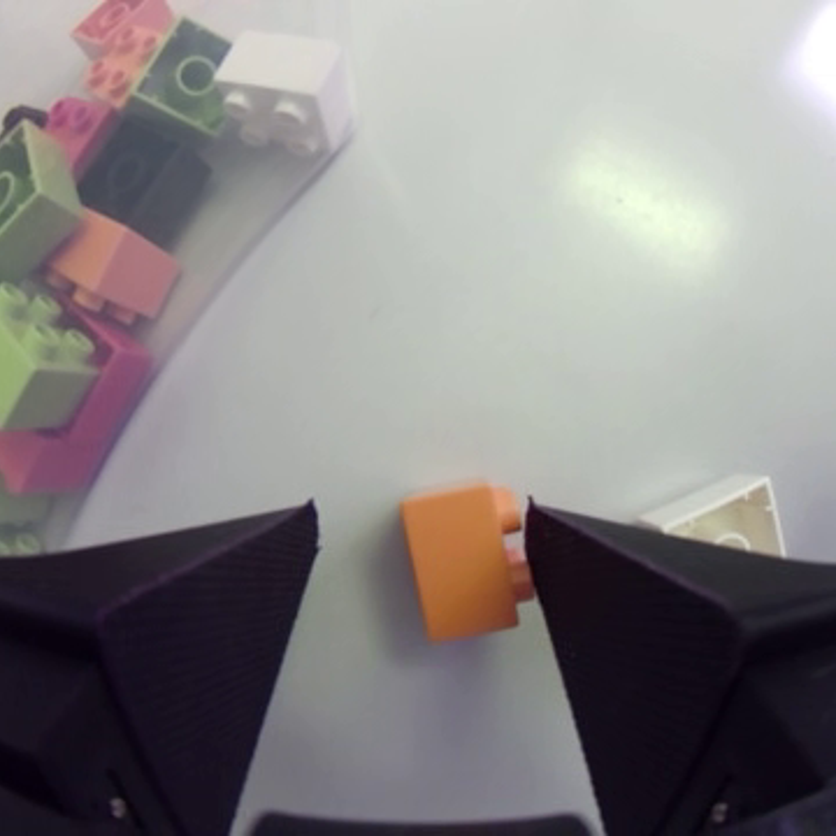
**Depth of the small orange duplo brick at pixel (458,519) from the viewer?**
Approximately 12 centimetres

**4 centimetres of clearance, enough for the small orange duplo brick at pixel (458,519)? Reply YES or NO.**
YES

